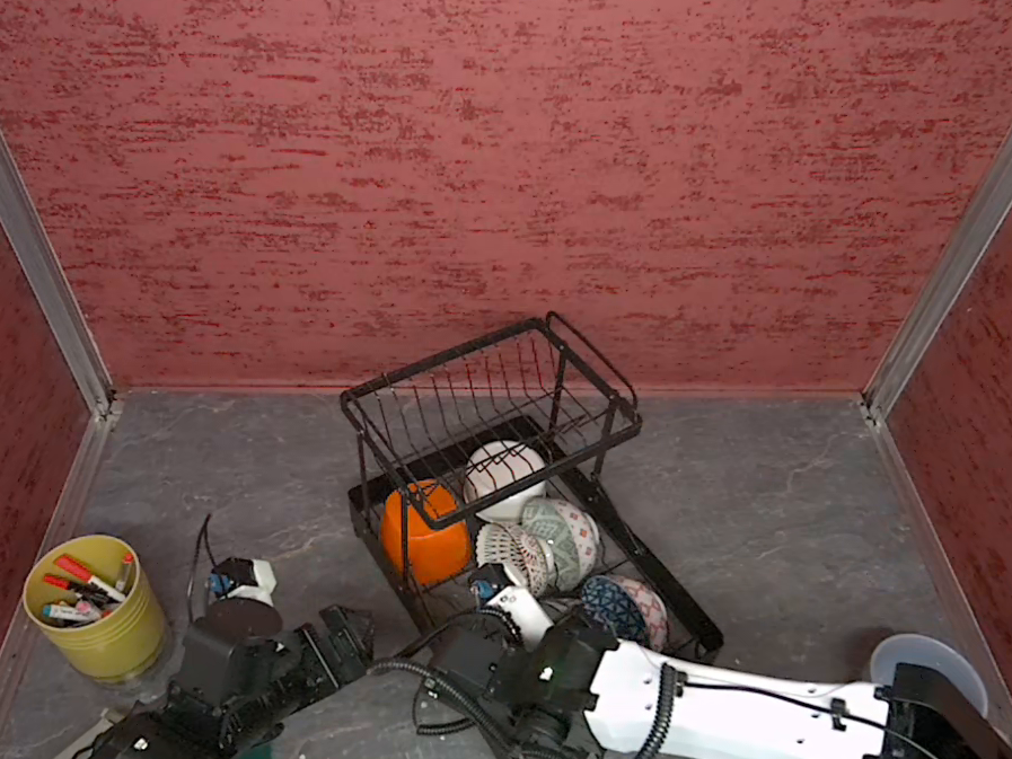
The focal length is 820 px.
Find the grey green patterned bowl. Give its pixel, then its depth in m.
(571, 538), 0.935 m
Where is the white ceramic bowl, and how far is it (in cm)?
(506, 475), 81.3 cm
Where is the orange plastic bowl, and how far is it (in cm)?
(424, 536), 95.1 cm
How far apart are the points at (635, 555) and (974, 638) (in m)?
0.460
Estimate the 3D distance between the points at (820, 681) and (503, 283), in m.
0.744
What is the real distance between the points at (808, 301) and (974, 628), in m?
0.483
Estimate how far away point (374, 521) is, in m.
1.008
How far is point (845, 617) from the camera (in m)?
1.003
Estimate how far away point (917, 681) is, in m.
0.474
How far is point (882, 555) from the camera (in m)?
1.067
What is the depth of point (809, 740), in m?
0.475
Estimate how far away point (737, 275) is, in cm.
110.8
